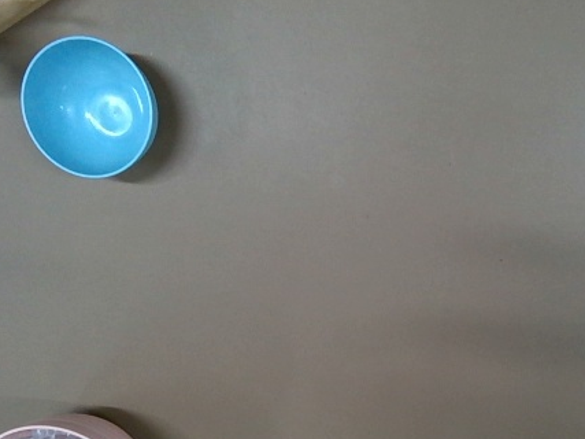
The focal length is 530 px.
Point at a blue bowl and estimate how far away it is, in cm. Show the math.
Location: (88, 106)
Edge pixels: (35, 142), (140, 72)
Size in pixels = sqrt((140 - 35)^2 + (142 - 72)^2) = 126 px
Physical size ≈ 13.3 cm
Distance from the camera = focal length * physical size / size in pixels = 530 * 13.3 / 126 = 55.9 cm
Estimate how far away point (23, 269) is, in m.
0.622
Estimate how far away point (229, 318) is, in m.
0.627
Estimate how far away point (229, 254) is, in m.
0.610
